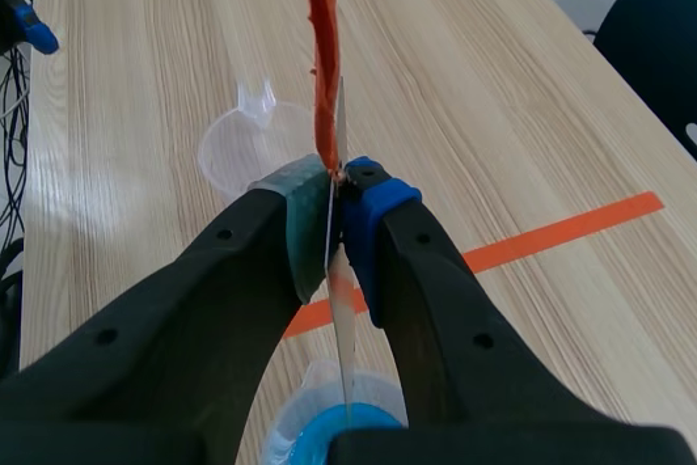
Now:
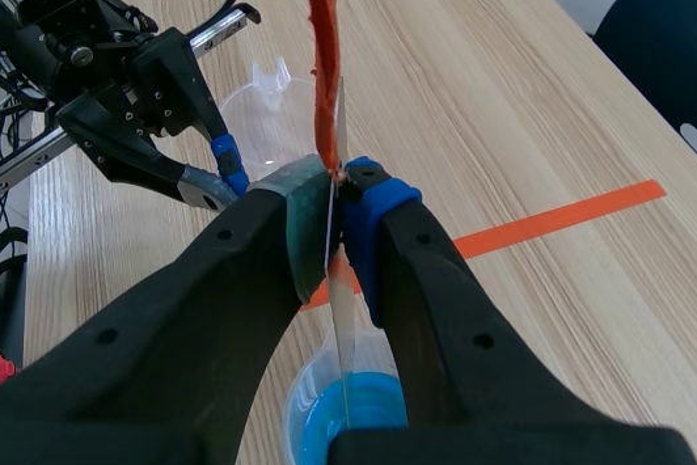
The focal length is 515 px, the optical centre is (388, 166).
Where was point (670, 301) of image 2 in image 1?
[664, 320]
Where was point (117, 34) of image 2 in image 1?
moved
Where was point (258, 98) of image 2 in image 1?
[247, 119]
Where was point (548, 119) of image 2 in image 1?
[543, 129]
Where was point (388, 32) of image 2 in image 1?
[381, 40]
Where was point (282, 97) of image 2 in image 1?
[271, 116]
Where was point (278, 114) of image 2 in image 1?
[268, 131]
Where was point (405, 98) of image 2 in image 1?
[397, 111]
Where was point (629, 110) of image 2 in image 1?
[627, 117]
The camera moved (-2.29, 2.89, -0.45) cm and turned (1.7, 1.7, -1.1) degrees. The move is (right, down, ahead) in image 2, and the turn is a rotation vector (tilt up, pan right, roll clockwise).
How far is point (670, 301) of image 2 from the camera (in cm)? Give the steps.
In image 1: (664, 320)
Lens distortion: small
Corrected for the turn = (664, 320) rotated by (-1.7, -1.7, 1.1) degrees = (644, 339)
Parallax in y = 339 − 301 = 38 px
Pixels from centre = 339 − 166 = 173 px
Depth = (focal length × move down − pixels from centre × move ahead) / parallax = (515 × 2.89 − 173 × (-0.45)) / 38 = (1488.35 − (-77.85)) / 38 = 1566.2 / 38 = 41.2 cm
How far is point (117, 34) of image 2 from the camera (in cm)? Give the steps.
In image 1: it moved, so can't triangulate
Depth by eye ≈ 26.8 cm
